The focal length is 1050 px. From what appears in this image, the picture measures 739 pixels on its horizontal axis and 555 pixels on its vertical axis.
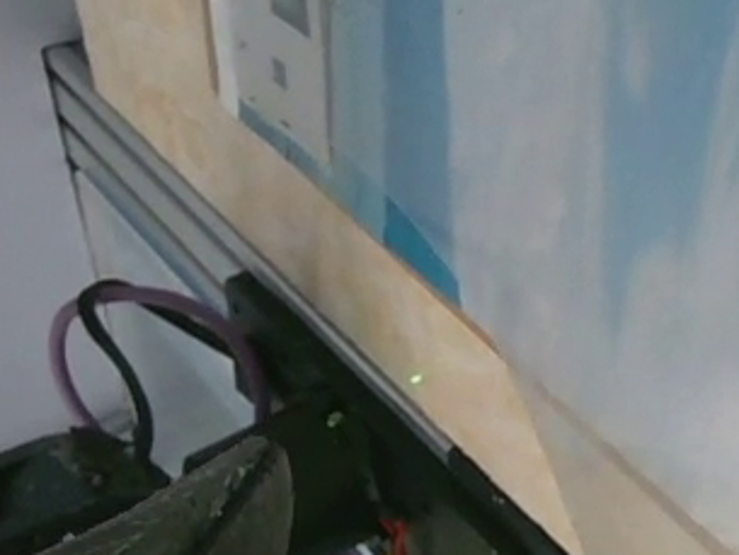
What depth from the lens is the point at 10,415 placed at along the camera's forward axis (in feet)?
2.37

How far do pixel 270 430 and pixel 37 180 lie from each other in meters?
0.30

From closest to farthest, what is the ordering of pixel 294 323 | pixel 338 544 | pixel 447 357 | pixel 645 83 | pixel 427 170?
pixel 645 83, pixel 427 170, pixel 447 357, pixel 338 544, pixel 294 323

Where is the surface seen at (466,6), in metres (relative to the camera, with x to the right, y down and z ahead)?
(0.025, -0.067, 0.262)

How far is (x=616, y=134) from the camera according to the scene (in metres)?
0.23

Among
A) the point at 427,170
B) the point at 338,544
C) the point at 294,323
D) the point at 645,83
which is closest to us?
the point at 645,83

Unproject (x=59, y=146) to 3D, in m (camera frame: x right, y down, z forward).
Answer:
(-0.175, -0.075, 0.650)

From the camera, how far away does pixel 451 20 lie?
269 millimetres

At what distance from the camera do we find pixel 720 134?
0.20 m

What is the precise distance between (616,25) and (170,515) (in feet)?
0.49

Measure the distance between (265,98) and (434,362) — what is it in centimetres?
11.2

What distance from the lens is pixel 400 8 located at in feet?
0.95

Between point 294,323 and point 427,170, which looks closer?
point 427,170

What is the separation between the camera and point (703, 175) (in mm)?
212

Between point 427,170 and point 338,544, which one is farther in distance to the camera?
point 338,544

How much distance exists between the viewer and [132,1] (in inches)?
18.73

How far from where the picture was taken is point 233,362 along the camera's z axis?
48.2 cm

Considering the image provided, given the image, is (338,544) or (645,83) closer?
(645,83)

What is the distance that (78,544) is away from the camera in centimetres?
10.5

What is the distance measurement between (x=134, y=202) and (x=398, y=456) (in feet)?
0.83

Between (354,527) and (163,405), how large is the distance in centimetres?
26.6

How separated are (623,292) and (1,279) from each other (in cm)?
50.6

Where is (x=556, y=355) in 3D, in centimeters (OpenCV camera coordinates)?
(5.2, 2.1, 28.7)
